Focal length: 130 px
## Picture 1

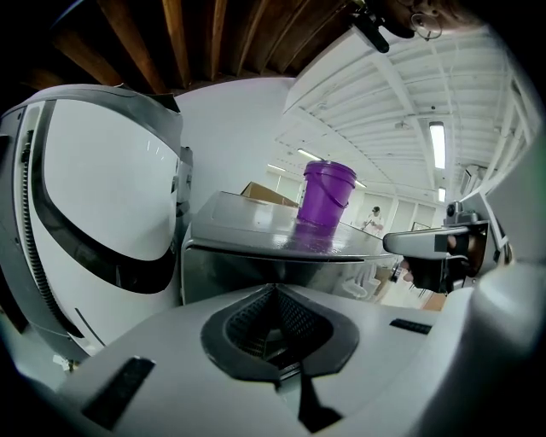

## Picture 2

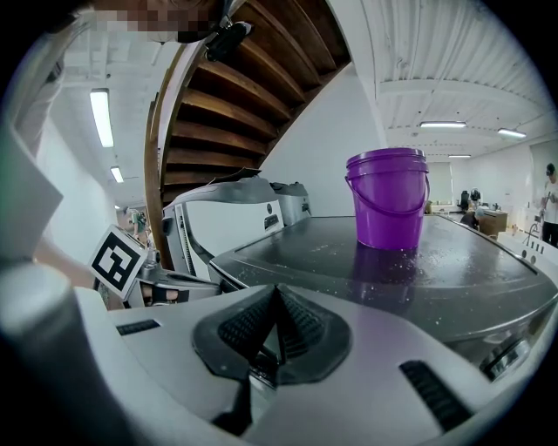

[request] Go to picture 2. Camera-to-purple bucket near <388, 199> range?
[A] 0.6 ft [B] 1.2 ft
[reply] A
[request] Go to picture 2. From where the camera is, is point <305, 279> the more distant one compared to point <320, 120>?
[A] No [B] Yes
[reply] A
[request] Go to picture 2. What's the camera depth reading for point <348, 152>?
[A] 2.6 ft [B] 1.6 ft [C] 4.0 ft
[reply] C
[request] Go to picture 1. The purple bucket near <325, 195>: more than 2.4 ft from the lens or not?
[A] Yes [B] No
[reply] B
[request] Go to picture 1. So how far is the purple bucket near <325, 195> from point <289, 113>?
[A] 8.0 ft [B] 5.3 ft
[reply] A
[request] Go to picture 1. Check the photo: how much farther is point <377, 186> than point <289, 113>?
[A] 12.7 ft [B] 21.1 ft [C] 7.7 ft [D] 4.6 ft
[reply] C
